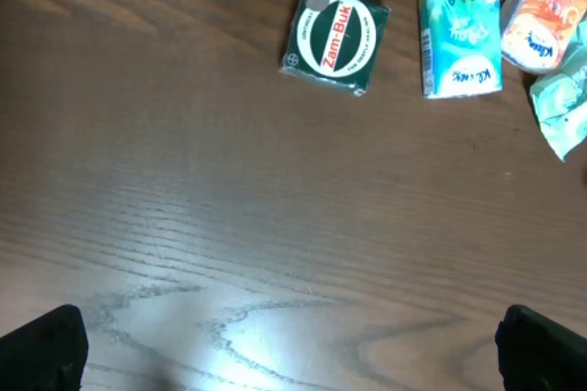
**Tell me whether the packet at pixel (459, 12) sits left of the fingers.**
No.

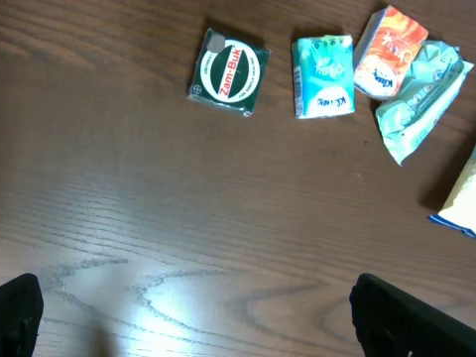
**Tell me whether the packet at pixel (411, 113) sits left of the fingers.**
No.

